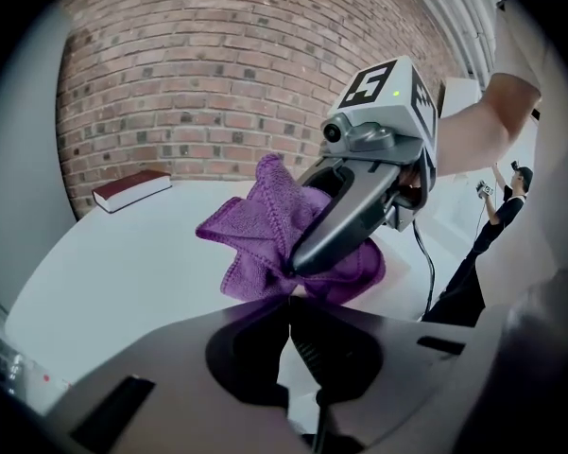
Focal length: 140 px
<question>Depth of the cloth at (262, 224) from the viewer, in cm? Roughly is fine.</question>
<answer>10 centimetres</answer>
<question>How far into the scene is the spot at pixel (325, 115), counting from the camera, in cm? Roughly is fine.</question>
<answer>52 centimetres</answer>
<question>what depth is the spot at pixel (205, 114) at
Report lengths in cm. Roughly is fine.</question>
<answer>40 centimetres</answer>
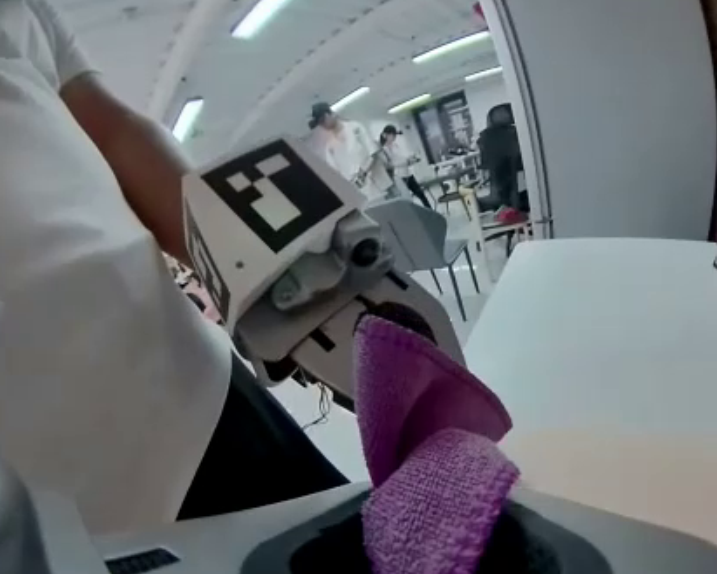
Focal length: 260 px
<question>Depth of the cloth at (426, 546) from the viewer, in cm? Roughly is fine.</question>
<answer>4 centimetres</answer>
<question>How far into the scene is the spot at pixel (567, 278), counting from the camera, in cm? Roughly is fine.</question>
<answer>31 centimetres</answer>
<question>what depth is the spot at pixel (627, 491) at
Report lengths in cm. Roughly is fine.</question>
<answer>8 centimetres</answer>
